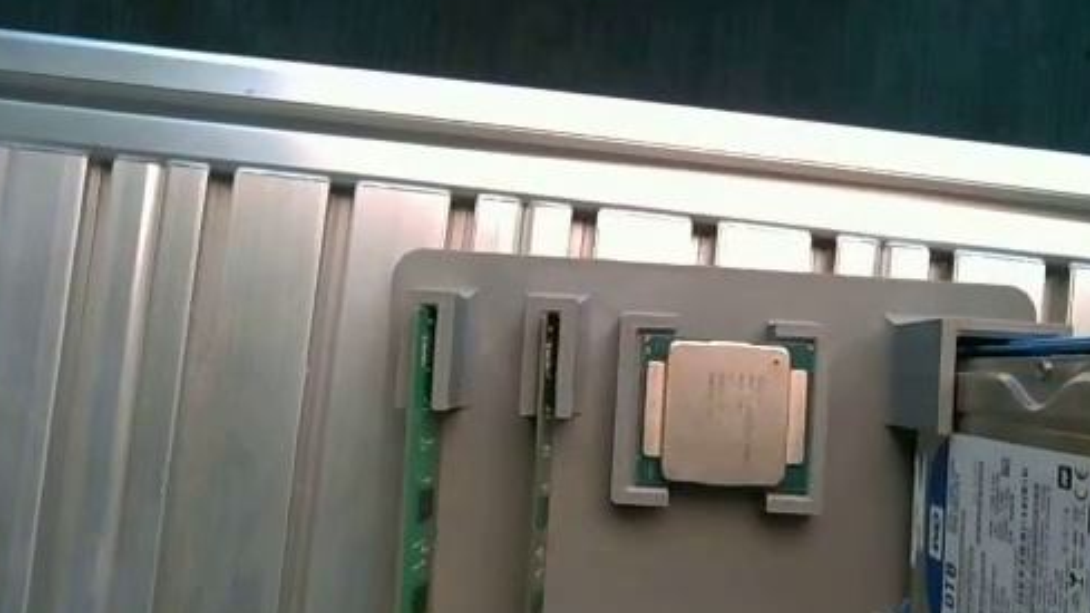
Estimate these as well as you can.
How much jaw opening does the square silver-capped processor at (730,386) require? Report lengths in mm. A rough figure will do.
36
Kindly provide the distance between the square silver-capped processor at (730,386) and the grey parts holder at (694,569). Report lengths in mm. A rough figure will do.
60
